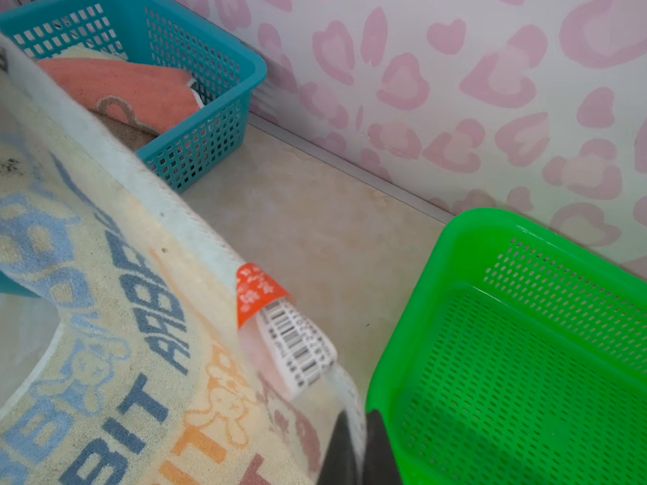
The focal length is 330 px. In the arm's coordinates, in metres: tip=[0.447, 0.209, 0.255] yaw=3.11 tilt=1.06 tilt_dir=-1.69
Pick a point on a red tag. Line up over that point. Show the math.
Red tag: at (260, 290)
Where the gripper would land: (313, 461)
Gap right in the image: about -0.030 m
Gap up in the image: about 0.031 m
Image right, in the arm's axes = (cos(yaw), sin(yaw)) = (cos(3.11), sin(3.11)) = (-1.000, 0.032)
Image up, in the arm's axes = (-sin(yaw), cos(yaw)) = (-0.032, -1.000)
Move = gap right * image right + gap up * image up = -0.030 * (-1.000, 0.032) + 0.031 * (-0.032, -1.000) = (0.029, -0.032) m
Goal = tip + move = (0.447, 0.209) + (0.029, -0.032) = (0.476, 0.177) m
Length of the move = sqrt(0.029^2 + (-0.032)^2) = 0.043 m
Lined up before moving (within 0.02 m)? 0.043 >= 0.02, so no
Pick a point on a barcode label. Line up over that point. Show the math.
Barcode label: at (302, 351)
Where the gripper would land: (313, 461)
Gap right in the image: about -0.017 m
Gap up in the image: about 0.016 m
Image right, in the arm's axes = (cos(yaw), sin(yaw)) = (cos(3.11), sin(3.11)) = (-1.000, 0.032)
Image up, in the arm's axes = (-sin(yaw), cos(yaw)) = (-0.032, -1.000)
Move = gap right * image right + gap up * image up = -0.017 * (-1.000, 0.032) + 0.016 * (-0.032, -1.000) = (0.016, -0.017) m
Goal = tip + move = (0.447, 0.209) + (0.016, -0.017) = (0.463, 0.192) m
Length of the move = sqrt(0.016^2 + (-0.017)^2) = 0.023 m
Lined up before moving (within 0.02 m)? 0.023 >= 0.02, so no
